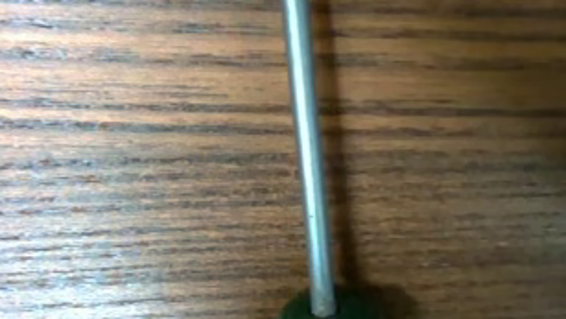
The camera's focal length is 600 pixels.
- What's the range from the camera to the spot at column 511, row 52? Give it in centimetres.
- 7.4 cm
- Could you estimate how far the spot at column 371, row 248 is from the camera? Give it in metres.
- 0.083 m
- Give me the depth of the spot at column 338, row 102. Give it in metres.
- 0.077 m
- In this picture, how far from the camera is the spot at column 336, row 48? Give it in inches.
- 2.9 in
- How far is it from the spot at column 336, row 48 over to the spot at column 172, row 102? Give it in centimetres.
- 2.2 cm
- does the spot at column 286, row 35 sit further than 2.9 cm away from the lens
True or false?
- true
